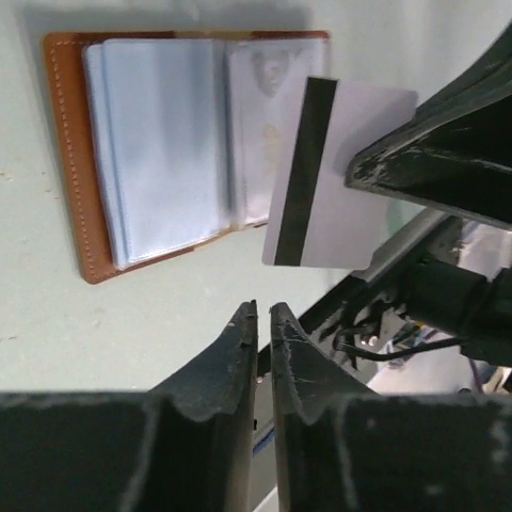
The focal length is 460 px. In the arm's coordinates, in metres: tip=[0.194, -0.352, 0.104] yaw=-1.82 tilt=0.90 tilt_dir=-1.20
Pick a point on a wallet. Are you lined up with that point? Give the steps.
Wallet: at (172, 141)
Going straight down, the gripper lands at: (121, 245)
Gap right in the picture: about 0.031 m
Gap up in the picture: about 0.043 m
Picture right, in the arm's axes = (cos(yaw), sin(yaw)) = (cos(-1.82), sin(-1.82)) = (-0.247, -0.969)
Picture up, in the arm's axes = (-sin(yaw), cos(yaw)) = (0.969, -0.247)
Move = gap right * picture right + gap up * picture up = 0.031 * (-0.247, -0.969) + 0.043 * (0.969, -0.247) = (0.034, -0.041) m
New position = tip + move = (0.194, -0.352) + (0.034, -0.041) = (0.228, -0.393) m
Length of the move = sqrt(0.034^2 + (-0.041)^2) = 0.053 m
Lined up (within 0.02 m)? 0.053 >= 0.02, so no
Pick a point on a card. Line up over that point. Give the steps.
Card: at (329, 218)
Going straight down, the gripper lands at: (121, 245)
Gap right in the picture: about 0.067 m
Gap up in the picture: about 0.012 m
Picture right, in the arm's axes = (cos(yaw), sin(yaw)) = (cos(-1.82), sin(-1.82)) = (-0.247, -0.969)
Picture up, in the arm's axes = (-sin(yaw), cos(yaw)) = (0.969, -0.247)
Move = gap right * picture right + gap up * picture up = 0.067 * (-0.247, -0.969) + 0.012 * (0.969, -0.247) = (-0.005, -0.068) m
New position = tip + move = (0.194, -0.352) + (-0.005, -0.068) = (0.189, -0.420) m
Length of the move = sqrt((-0.005)^2 + (-0.068)^2) = 0.068 m
Lined up already (within 0.02 m)? 0.068 >= 0.02, so no
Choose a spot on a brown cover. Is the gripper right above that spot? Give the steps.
Brown cover: at (65, 43)
Going straight down, the gripper lands at: (121, 245)
Gap right in the picture: about -0.011 m
Gap up in the picture: about 0.084 m
Picture right, in the arm's axes = (cos(yaw), sin(yaw)) = (cos(-1.82), sin(-1.82)) = (-0.247, -0.969)
Picture up, in the arm's axes = (-sin(yaw), cos(yaw)) = (0.969, -0.247)
Move = gap right * picture right + gap up * picture up = -0.011 * (-0.247, -0.969) + 0.084 * (0.969, -0.247) = (0.084, -0.010) m
New position = tip + move = (0.194, -0.352) + (0.084, -0.010) = (0.278, -0.362) m
Length of the move = sqrt(0.084^2 + (-0.010)^2) = 0.085 m
Lined up (within 0.02 m)? 0.085 >= 0.02, so no
